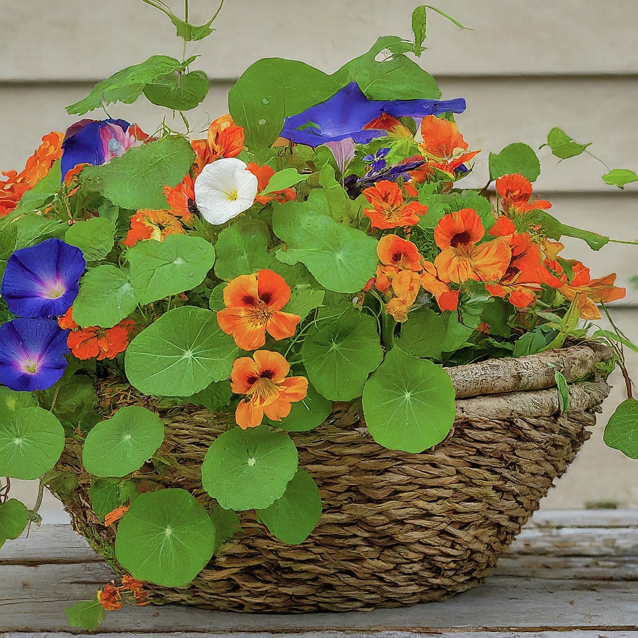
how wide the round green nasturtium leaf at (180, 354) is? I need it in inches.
2.8 inches.

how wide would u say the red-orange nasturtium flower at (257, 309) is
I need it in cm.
5.2 centimeters.

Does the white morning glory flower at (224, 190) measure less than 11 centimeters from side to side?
Yes.

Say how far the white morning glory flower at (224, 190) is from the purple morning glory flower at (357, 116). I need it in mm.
139 millimeters.

